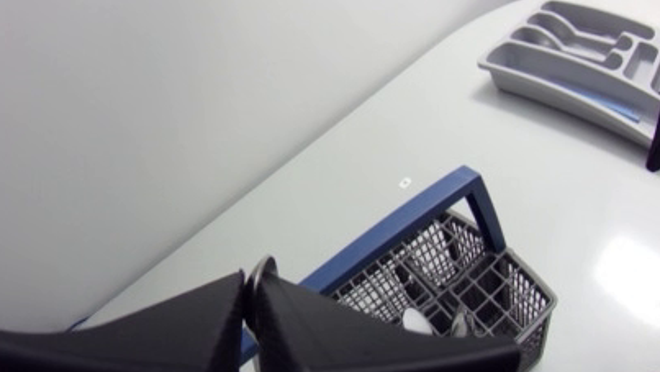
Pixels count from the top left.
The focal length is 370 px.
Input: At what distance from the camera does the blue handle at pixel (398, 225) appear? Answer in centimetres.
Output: approximately 20.8 cm
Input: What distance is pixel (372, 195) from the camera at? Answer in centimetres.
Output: approximately 56.4 cm
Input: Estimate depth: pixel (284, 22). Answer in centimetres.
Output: approximately 64.4 cm
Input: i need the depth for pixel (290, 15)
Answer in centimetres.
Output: approximately 64.4 cm
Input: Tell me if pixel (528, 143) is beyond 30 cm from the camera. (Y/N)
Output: Y
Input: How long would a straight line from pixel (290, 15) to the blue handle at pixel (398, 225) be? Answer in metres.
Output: approximately 0.564 m
